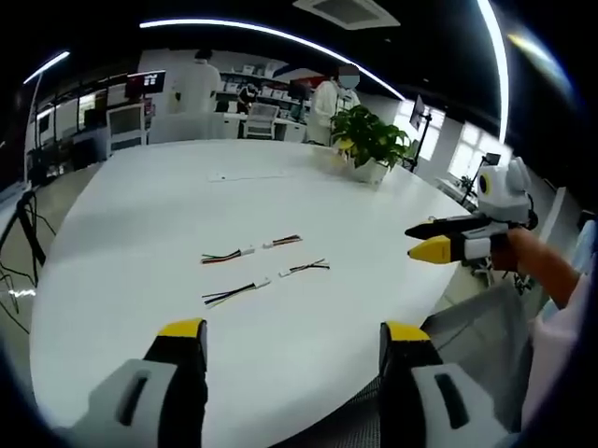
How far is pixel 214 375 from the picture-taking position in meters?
0.15

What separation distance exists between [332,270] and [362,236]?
15.8 centimetres

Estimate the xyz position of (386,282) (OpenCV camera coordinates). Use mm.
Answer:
(169, 98, 336)

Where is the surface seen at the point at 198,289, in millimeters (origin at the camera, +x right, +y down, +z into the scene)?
(-136, 82, 237)

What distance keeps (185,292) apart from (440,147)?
596.4 cm

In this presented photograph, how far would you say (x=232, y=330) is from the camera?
20.5cm

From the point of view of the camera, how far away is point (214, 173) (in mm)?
564

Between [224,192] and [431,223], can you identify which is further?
[224,192]

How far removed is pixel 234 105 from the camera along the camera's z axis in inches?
152.76

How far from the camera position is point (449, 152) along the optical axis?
3.74 meters

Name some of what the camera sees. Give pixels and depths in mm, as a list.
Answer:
- white tabletop (139,243): 265 mm
- potted plant (369,139): 684 mm

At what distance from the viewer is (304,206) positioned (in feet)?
1.65

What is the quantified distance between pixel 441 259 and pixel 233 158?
0.76 meters

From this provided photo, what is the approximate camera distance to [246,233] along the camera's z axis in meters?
0.36

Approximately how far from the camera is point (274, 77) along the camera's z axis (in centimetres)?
405.9

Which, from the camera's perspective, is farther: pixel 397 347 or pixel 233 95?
pixel 233 95

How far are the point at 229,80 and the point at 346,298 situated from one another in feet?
17.78

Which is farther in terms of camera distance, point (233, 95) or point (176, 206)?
point (233, 95)
